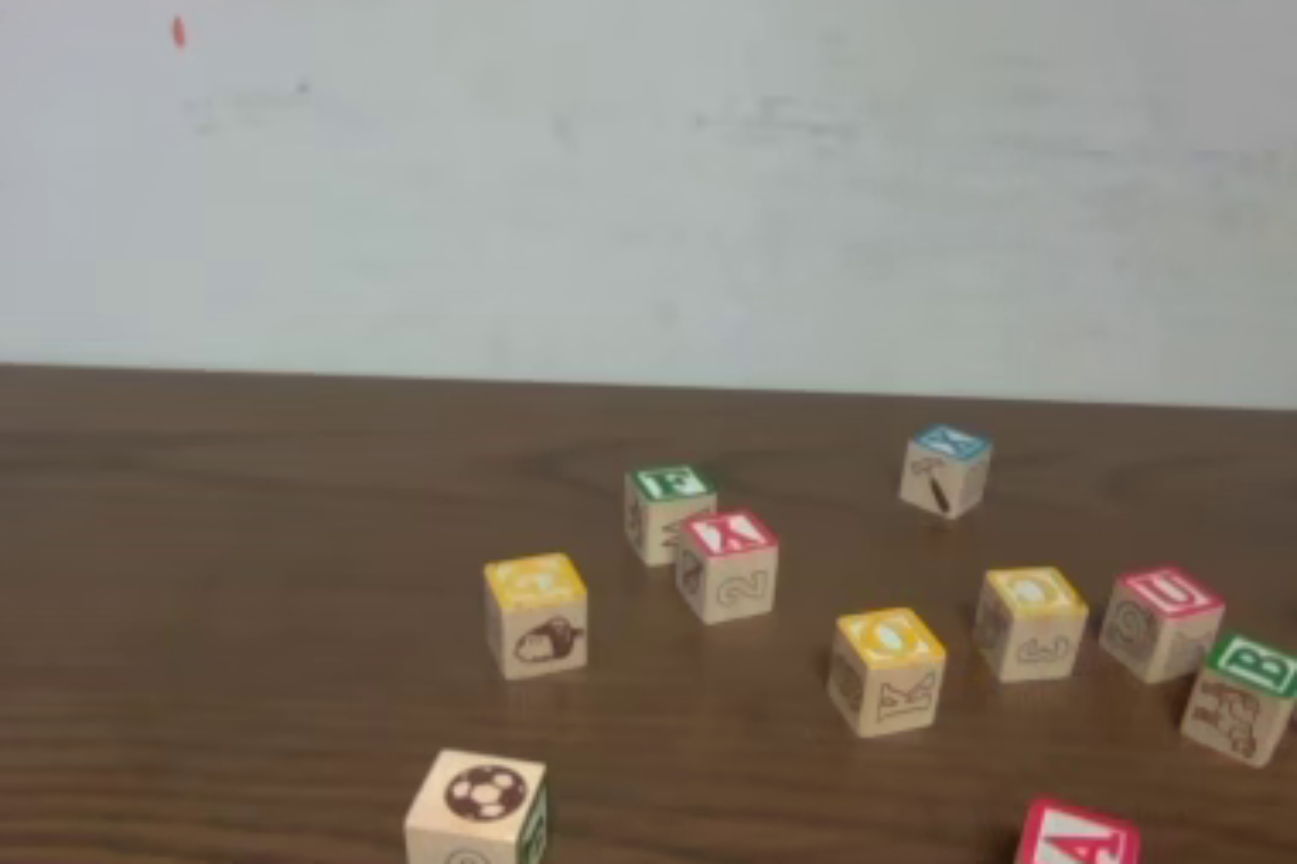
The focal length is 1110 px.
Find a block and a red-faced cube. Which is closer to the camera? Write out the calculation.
Block: pixel (472, 824), depth: about 28.7 cm
Red-faced cube: pixel (725, 541), depth: about 42.1 cm
Comparison: 28.7 < 42.1
Closer to the camera: block
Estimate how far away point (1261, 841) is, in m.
0.349
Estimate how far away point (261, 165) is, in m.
0.551
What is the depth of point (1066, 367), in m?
0.646
